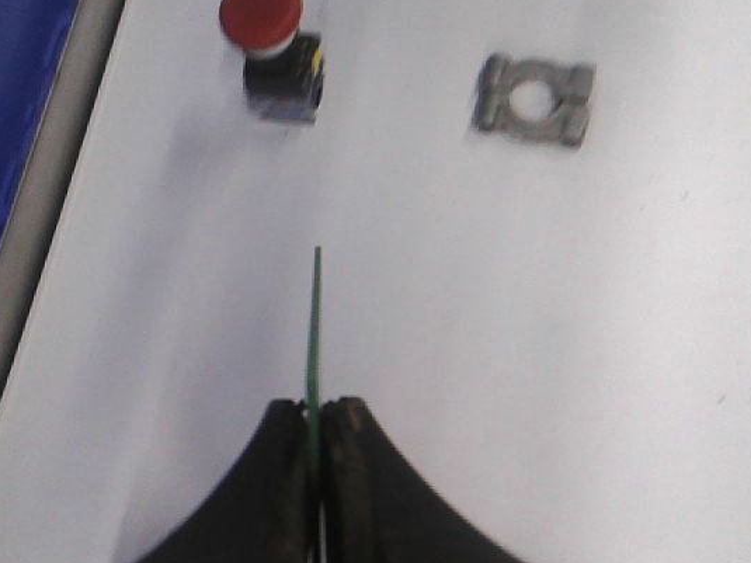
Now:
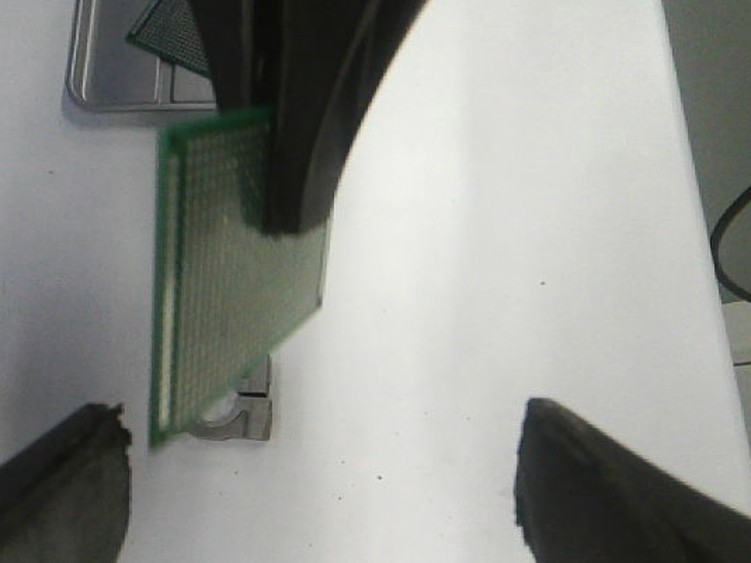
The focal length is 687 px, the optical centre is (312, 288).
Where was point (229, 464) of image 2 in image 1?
[539, 165]
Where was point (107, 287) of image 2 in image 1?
[439, 5]
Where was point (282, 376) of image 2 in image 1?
[601, 97]
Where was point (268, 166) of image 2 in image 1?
out of view
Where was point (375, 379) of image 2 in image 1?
[696, 109]
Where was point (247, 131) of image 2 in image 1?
out of view
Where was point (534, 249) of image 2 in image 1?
out of view
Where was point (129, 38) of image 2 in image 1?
out of view
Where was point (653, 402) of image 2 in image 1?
out of view
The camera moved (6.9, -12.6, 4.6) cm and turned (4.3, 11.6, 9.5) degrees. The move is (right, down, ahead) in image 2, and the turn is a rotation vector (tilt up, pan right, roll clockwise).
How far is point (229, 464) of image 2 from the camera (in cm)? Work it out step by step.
In image 1: (539, 165)
Lens distortion: small
Without the rotation = (539, 165) rotated by (-4.3, -11.6, -9.5) degrees = (374, 199)
Parallax in y = 199 - 464 = -265 px
Pixels from centre = 199 - 288 = -89 px
Depth = (focal length * move down - pixels from centre * move ahead) / parallax = (687 * (-12.6) - (-89) * 4.6) / (-265) = (-8656.2 - (-409.4)) / (-265) = -8246.8 / (-265) = 31.1 cm
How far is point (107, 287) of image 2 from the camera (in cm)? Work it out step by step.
In image 1: (439, 5)
Lens distortion: small
Without the rotation = (439, 5) rotated by (-4.3, -11.6, -9.5) degrees = (255, 61)
Parallax in y = 61 - 287 = -226 px
Pixels from centre = 61 - 288 = -227 px
Depth = (focal length * move down - pixels from centre * move ahead) / parallax = (687 * (-12.6) - (-227) * 4.6) / (-226) = (-8656.2 - (-1044.2)) / (-226) = -7612 / (-226) = 33.7 cm
